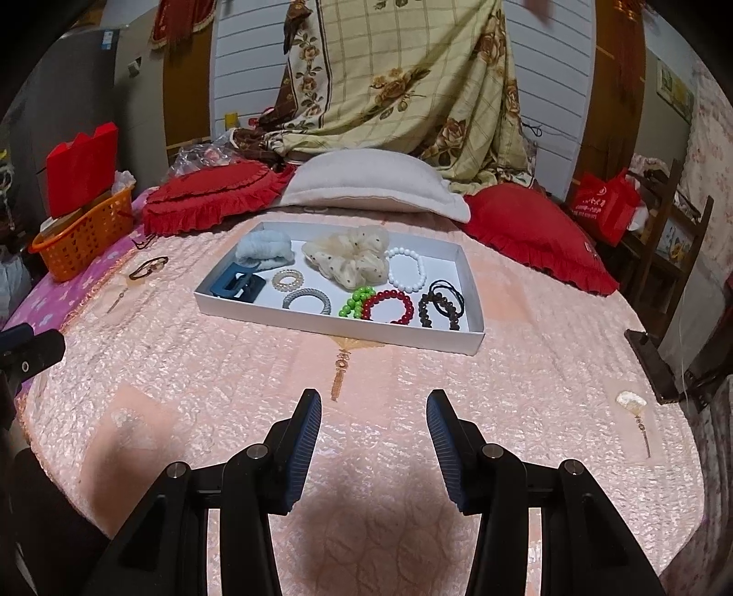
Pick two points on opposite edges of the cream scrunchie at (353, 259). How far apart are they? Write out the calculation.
True size ≈ 10.2 cm
Edge pixels: (313, 267), (385, 252)
Size in pixels = √((385 - 313)² + (267 - 252)²) = 74 px
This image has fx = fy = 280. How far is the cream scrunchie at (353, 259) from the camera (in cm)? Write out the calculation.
Distance from the camera = focal length × true size / size in pixels = 280 × 10.2 / 74 = 38.6 cm
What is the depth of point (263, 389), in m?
0.247
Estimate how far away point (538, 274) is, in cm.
45.5
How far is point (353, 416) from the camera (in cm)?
23.7
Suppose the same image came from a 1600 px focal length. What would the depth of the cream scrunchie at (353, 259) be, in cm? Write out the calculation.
Distance from the camera = focal length × true size / size in pixels = 1600 × 10.2 / 74 = 220.5 cm
